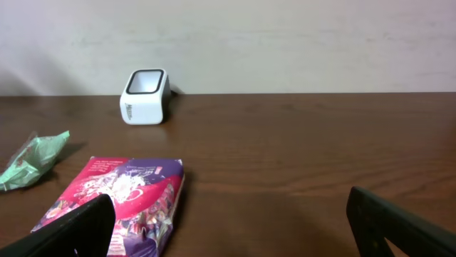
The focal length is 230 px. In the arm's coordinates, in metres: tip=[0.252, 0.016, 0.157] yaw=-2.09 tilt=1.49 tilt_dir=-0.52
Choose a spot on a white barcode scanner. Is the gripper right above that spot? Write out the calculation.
White barcode scanner: pixel (146, 95)
Spot straight below the gripper: below the picture
Offset right in the picture ~ -0.169 m
Offset up in the picture ~ 0.376 m
Picture right, in the arm's axes = (cos(yaw), sin(yaw)) = (cos(-2.09), sin(-2.09)) = (-0.496, -0.868)
Picture up, in the arm's axes = (-sin(yaw), cos(yaw)) = (0.868, -0.496)
Move = offset right * picture right + offset up * picture up = -0.169 * (-0.496, -0.868) + 0.376 * (0.868, -0.496) = (0.410, -0.040) m
Target = tip + move = (0.252, 0.016) + (0.410, -0.040) = (0.662, -0.024) m
Length of the move = sqrt(0.410**2 + (-0.040)**2) = 0.412 m
Lined up (within 0.02 m)? 0.412 >= 0.02, so no
